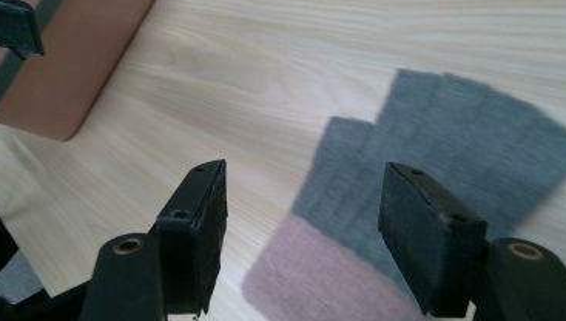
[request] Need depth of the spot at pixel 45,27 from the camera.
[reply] 28.7 cm
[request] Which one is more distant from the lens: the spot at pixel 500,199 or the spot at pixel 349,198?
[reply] The spot at pixel 349,198
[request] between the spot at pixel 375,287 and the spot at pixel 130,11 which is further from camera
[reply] The spot at pixel 130,11
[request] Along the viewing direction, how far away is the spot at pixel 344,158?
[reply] 18.9 cm
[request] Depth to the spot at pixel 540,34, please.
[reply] 17.3 cm
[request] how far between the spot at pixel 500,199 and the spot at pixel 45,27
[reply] 36.1 cm
